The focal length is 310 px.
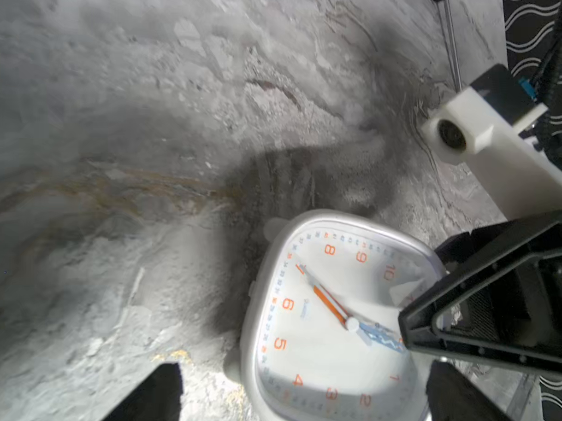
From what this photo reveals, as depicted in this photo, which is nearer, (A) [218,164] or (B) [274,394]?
(B) [274,394]

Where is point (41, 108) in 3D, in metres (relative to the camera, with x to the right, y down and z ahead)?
(-0.082, -0.033, 0.115)

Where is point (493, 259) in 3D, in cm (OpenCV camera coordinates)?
(9.3, 2.0, 12.8)

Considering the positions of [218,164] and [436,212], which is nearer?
[218,164]

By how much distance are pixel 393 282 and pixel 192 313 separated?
0.100m

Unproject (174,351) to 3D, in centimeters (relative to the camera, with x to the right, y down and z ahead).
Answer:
(-4.6, 5.8, 14.0)

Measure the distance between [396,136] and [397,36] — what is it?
0.271 ft

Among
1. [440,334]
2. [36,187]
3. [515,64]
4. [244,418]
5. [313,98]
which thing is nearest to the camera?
[36,187]

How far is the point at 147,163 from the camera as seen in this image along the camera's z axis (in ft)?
0.443

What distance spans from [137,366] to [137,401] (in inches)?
2.29

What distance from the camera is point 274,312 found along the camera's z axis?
135mm

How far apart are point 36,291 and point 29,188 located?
0.033 metres

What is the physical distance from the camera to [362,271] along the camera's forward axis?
0.154 m

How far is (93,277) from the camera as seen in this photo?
123 mm

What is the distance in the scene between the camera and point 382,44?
9.68 inches

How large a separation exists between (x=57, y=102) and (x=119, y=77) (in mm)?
23

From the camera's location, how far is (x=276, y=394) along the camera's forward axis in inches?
5.09

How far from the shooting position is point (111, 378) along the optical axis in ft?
0.413

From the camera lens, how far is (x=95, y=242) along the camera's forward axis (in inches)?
4.86

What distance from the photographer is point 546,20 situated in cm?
47.1

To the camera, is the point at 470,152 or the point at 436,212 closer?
the point at 470,152

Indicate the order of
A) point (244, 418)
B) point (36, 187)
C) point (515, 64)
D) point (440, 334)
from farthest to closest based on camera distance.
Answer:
1. point (515, 64)
2. point (244, 418)
3. point (440, 334)
4. point (36, 187)
